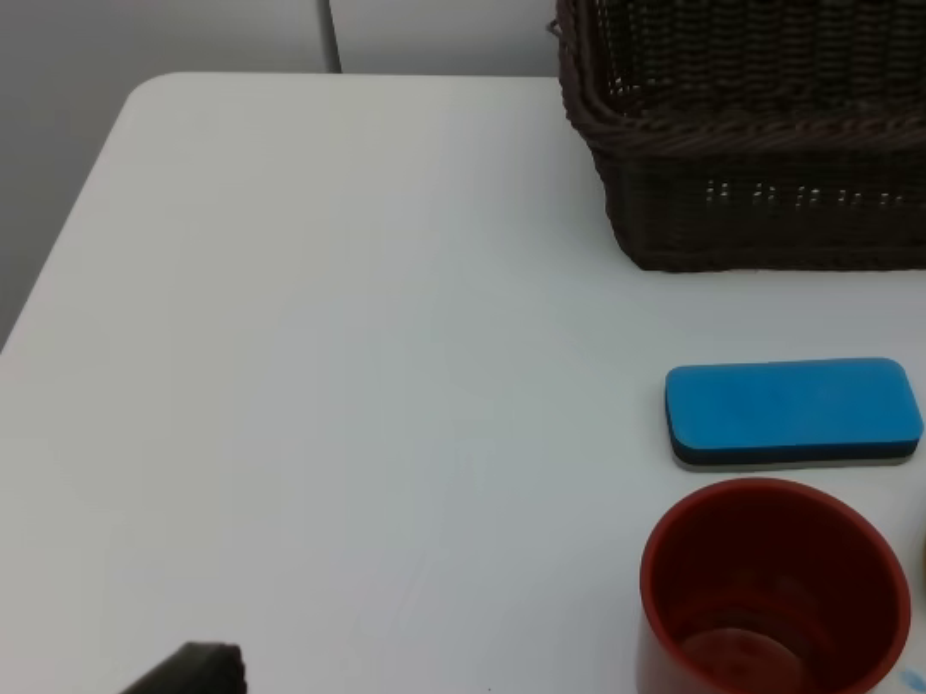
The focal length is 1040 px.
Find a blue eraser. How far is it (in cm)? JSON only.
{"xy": [813, 410], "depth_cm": 47.9}
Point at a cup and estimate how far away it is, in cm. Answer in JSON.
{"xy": [775, 598], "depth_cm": 40.3}
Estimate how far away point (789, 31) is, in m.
0.64
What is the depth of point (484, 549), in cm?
44.8
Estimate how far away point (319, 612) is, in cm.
42.7
